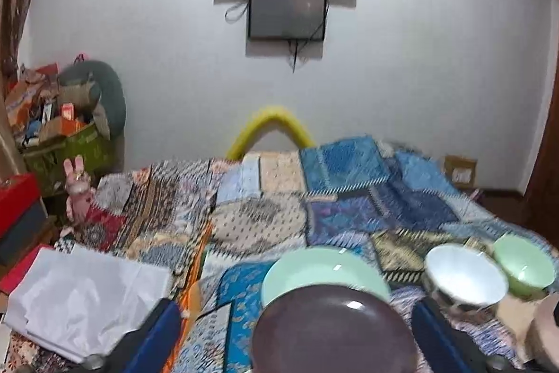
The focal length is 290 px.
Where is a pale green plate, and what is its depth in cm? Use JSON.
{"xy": [325, 274], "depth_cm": 44.7}
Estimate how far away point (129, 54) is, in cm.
122.9
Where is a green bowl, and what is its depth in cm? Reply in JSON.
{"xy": [524, 262], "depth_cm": 44.7}
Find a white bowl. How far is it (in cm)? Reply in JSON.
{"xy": [467, 281], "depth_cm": 42.2}
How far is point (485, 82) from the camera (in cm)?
150.8
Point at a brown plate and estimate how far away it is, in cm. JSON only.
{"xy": [335, 355], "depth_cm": 30.6}
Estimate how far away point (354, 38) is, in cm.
134.9
